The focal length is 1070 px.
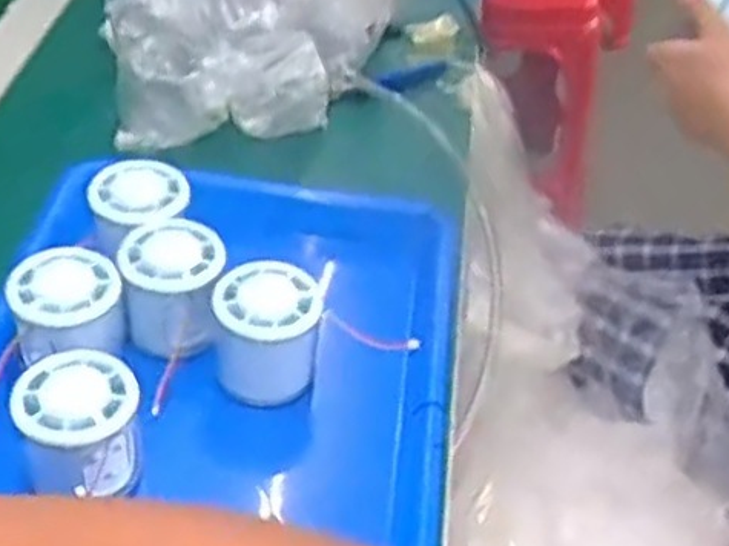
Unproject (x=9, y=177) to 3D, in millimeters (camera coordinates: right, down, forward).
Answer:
(-257, -69, 770)

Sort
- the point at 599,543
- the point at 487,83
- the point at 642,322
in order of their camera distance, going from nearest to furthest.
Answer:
the point at 599,543, the point at 487,83, the point at 642,322

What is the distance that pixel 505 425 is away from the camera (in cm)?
81.9

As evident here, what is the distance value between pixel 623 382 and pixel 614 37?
1719 millimetres

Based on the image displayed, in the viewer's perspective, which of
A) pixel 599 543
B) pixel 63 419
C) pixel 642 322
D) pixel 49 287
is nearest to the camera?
pixel 63 419

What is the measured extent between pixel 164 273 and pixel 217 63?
0.221 metres

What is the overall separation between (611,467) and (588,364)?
0.660 feet

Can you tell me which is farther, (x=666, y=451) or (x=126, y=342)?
(x=666, y=451)

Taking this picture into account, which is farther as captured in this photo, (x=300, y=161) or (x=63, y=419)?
(x=300, y=161)

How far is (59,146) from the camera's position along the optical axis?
31.79 inches

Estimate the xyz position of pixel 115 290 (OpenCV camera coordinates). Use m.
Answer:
(-0.129, 0.009, 0.553)

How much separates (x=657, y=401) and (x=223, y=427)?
1.208 feet

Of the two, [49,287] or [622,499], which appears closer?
[49,287]

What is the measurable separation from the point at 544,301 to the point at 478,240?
0.358 feet

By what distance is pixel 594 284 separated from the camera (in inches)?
38.32

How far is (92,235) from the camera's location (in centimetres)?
62.4

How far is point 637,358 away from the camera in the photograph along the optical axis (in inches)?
37.44

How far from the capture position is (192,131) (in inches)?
29.31

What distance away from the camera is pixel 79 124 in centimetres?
82.3

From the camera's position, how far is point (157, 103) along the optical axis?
0.728 meters

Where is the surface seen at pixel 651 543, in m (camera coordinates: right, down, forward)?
(0.205, 0.193, 0.760)

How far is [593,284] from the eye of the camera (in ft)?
3.199

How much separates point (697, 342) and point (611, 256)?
27.8 centimetres
